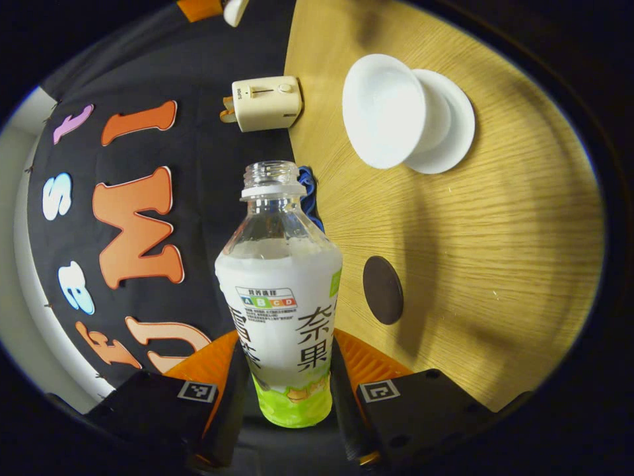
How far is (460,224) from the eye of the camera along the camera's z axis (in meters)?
0.126

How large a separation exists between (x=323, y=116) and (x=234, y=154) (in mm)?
321

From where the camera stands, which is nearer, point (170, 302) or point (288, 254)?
point (288, 254)

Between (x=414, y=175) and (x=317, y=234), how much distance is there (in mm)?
124

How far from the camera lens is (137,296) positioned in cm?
41.1

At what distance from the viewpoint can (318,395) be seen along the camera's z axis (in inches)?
3.93

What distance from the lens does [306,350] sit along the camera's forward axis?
0.087m

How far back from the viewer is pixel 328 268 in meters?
0.085

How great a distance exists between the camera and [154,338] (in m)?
0.427

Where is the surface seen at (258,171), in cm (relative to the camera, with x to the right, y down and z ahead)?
(-2.5, -3.4, 8.7)

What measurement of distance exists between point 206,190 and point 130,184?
0.791ft

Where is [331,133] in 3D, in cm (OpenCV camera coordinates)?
(3.0, -19.3, 30.9)

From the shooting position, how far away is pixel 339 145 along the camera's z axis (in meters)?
0.297

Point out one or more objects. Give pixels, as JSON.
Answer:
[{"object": "light wood-grain table", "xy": [491, 231]}, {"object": "clear plastic water bottle", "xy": [280, 297]}]

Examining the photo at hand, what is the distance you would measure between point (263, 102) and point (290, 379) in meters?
0.501

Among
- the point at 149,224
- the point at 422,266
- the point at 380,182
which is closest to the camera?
the point at 422,266

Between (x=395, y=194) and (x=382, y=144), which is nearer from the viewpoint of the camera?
(x=382, y=144)

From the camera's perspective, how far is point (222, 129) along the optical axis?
496 millimetres
